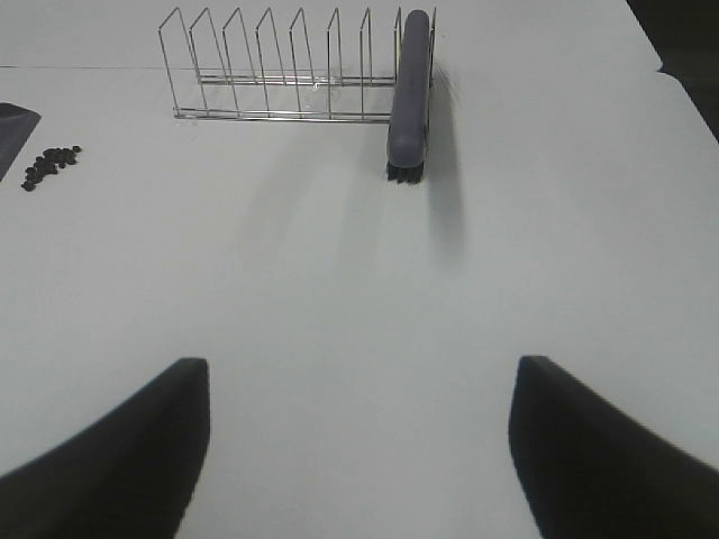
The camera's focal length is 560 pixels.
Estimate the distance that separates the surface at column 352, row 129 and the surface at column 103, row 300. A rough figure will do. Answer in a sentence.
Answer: The estimated distance from the surface at column 103, row 300 to the surface at column 352, row 129 is 31 centimeters.
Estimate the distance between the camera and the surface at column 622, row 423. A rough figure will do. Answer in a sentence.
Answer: The surface at column 622, row 423 is at a depth of 9 centimeters.
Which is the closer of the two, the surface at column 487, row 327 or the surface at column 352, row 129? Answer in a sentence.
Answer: Between the surface at column 487, row 327 and the surface at column 352, row 129, the one that comes first in depth is the surface at column 487, row 327.
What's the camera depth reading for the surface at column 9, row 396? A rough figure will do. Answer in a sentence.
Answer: The distance from the camera to the surface at column 9, row 396 comes out to 39 centimeters.
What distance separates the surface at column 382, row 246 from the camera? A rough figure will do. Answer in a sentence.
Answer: The picture puts the surface at column 382, row 246 at a depth of 49 centimeters.
